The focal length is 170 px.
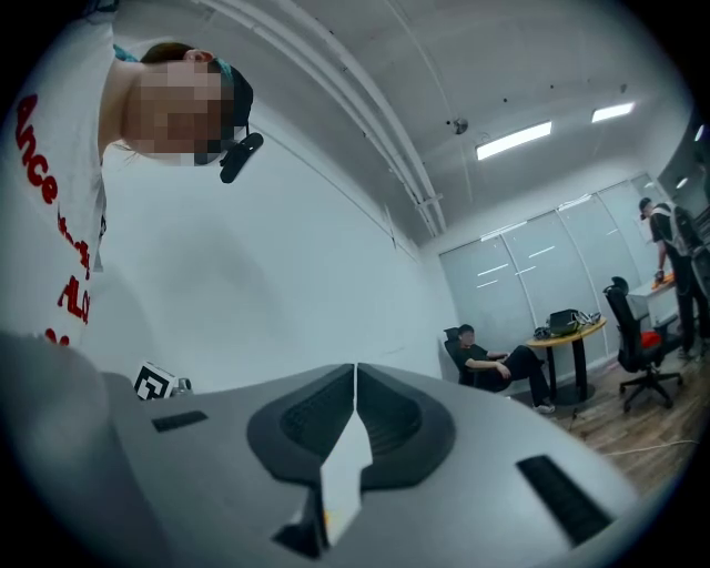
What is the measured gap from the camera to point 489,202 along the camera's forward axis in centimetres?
213.5

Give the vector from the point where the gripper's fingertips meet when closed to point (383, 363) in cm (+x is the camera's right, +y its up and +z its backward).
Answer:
(16.2, -37.6, -75.2)

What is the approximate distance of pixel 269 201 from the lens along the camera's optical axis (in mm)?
584

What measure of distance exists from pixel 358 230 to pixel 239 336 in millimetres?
971

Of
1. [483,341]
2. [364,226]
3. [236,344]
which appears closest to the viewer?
[236,344]

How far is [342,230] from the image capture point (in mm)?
955

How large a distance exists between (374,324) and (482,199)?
2.898 m

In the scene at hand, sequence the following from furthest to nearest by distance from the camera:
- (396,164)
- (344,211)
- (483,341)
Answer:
(483,341) > (396,164) > (344,211)

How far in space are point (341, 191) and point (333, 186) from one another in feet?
0.274

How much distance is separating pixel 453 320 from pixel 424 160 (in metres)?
2.449

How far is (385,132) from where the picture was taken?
3.739 ft

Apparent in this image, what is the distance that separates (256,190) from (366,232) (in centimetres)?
82.1

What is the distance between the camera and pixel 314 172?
35.82 inches

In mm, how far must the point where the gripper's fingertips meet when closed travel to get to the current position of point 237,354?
404

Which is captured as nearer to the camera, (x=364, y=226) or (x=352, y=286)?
(x=352, y=286)

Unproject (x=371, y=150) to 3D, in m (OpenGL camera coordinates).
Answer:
(0.219, 1.811, -1.907)

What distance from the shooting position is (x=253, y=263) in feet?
1.551

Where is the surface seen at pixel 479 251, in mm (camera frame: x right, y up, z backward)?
(1892, 504, -2180)

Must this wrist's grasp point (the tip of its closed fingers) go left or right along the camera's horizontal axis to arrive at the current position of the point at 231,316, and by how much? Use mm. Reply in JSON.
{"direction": "left", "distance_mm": 315}

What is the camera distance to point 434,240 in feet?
8.712

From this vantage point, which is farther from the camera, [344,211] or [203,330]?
[344,211]

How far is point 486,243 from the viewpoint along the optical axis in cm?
212.9

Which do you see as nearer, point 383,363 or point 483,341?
point 383,363

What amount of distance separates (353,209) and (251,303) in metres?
0.999

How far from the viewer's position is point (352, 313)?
2.590 ft

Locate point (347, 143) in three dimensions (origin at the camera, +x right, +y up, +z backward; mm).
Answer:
(-87, 1744, -1720)

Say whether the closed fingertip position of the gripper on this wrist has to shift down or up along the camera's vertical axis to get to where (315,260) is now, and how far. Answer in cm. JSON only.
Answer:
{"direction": "up", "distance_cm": 15.7}
